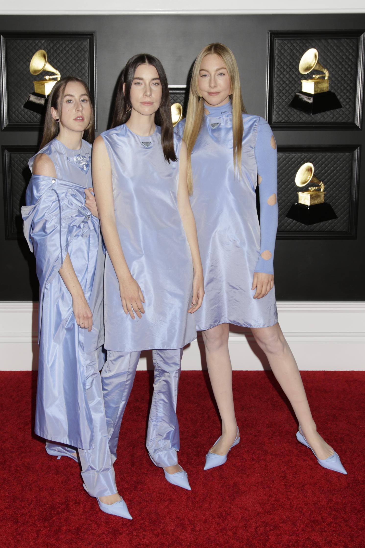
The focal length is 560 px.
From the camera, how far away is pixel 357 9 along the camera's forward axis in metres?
2.91

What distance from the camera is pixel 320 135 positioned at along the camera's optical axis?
306 centimetres

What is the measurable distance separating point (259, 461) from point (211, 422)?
396 mm

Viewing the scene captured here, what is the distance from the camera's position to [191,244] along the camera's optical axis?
2047mm

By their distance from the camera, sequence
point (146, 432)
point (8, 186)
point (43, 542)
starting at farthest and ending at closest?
point (8, 186), point (146, 432), point (43, 542)

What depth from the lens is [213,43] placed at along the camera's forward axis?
2.63 meters

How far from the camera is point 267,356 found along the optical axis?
2270mm

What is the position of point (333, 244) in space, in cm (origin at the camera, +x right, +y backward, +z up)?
(85, -320, 17)

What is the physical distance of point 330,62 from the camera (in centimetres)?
297

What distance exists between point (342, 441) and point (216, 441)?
559 mm

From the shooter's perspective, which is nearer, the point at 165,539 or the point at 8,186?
the point at 165,539

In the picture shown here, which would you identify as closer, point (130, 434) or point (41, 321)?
point (41, 321)

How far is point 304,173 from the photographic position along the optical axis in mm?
3070

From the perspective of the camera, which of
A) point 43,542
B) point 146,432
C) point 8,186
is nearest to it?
point 43,542

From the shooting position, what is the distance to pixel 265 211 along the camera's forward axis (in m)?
2.09

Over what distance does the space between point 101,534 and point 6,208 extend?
1.85 m

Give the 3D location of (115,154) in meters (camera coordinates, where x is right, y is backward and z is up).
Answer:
(-0.23, -1.91, 0.42)

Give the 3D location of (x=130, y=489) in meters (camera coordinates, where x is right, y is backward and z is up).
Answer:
(-0.20, -2.14, -0.82)

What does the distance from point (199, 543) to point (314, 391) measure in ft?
4.38

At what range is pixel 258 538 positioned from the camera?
189 centimetres

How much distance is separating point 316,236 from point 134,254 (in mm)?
1514

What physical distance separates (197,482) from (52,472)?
0.59 meters
